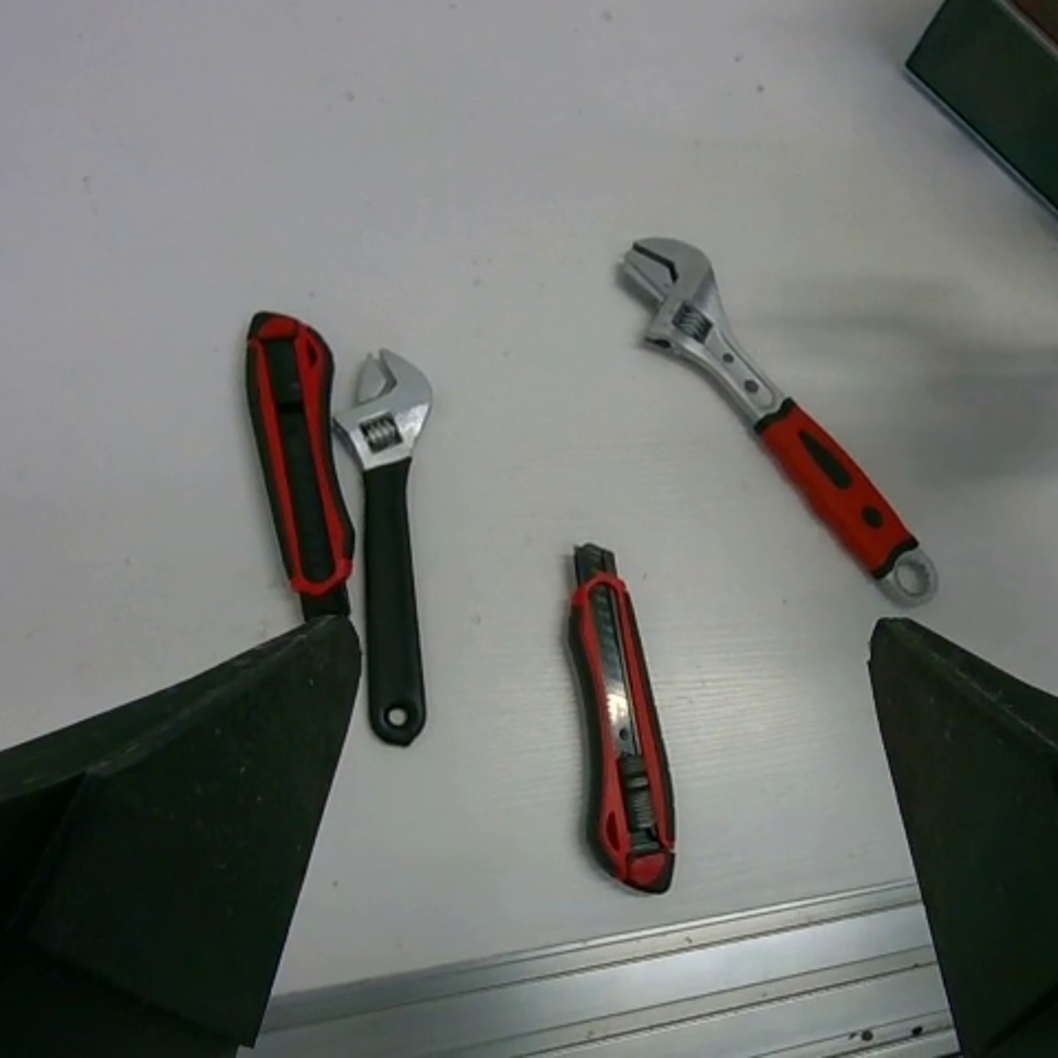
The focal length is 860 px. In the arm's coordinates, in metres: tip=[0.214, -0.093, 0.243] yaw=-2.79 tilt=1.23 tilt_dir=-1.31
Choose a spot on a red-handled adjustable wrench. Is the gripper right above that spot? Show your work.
Red-handled adjustable wrench: at (668, 270)
Where the gripper would land: (504, 759)
Error right in the image ≈ 0.076 m
Error up in the image ≈ 0.263 m
Image right, in the arm's axes = (cos(yaw), sin(yaw)) = (cos(-2.79), sin(-2.79)) = (-0.939, -0.344)
Image up, in the arm's axes = (-sin(yaw), cos(yaw)) = (0.344, -0.939)
Move = error right × image right + error up × image up = 0.076 × (-0.939, -0.344) + 0.263 × (0.344, -0.939) = (0.019, -0.273) m
New position = tip + move = (0.214, -0.093) + (0.019, -0.273) = (0.233, -0.366) m
Distance to move = √(0.019² + (-0.273)²) = 0.274 m
Lined up (within 0.02 m)? 0.274 ≥ 0.02, so no
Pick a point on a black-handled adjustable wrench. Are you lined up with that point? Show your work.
Black-handled adjustable wrench: at (384, 424)
Where the gripper would land: (504, 759)
Error right in the image ≈ -0.065 m
Error up in the image ≈ 0.153 m
Image right, in the arm's axes = (cos(yaw), sin(yaw)) = (cos(-2.79), sin(-2.79)) = (-0.939, -0.344)
Image up, in the arm's axes = (-sin(yaw), cos(yaw)) = (0.344, -0.939)
Move = error right × image right + error up × image up = -0.065 × (-0.939, -0.344) + 0.153 × (0.344, -0.939) = (0.114, -0.121) m
New position = tip + move = (0.214, -0.093) + (0.114, -0.121) = (0.328, -0.214) m
Distance to move = √(0.114² + (-0.121)²) = 0.166 m
Lined up (within 0.02 m)? 0.166 ≥ 0.02, so no
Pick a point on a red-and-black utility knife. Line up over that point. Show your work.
Red-and-black utility knife: at (629, 799)
Where the gripper would land: (504, 759)
Error right in the image ≈ 0.054 m
Error up in the image ≈ -0.018 m
Image right, in the arm's axes = (cos(yaw), sin(yaw)) = (cos(-2.79), sin(-2.79)) = (-0.939, -0.344)
Image up, in the arm's axes = (-sin(yaw), cos(yaw)) = (0.344, -0.939)
Move = error right × image right + error up × image up = 0.054 × (-0.939, -0.344) + (-0.018) × (0.344, -0.939) = (-0.057, -0.002) m
New position = tip + move = (0.214, -0.093) + (-0.057, -0.002) = (0.157, -0.095) m
Distance to move = √((-0.057)² + (-0.002)²) = 0.057 m
Lined up before the move (within 0.02 m)? 0.057 ≥ 0.02, so no
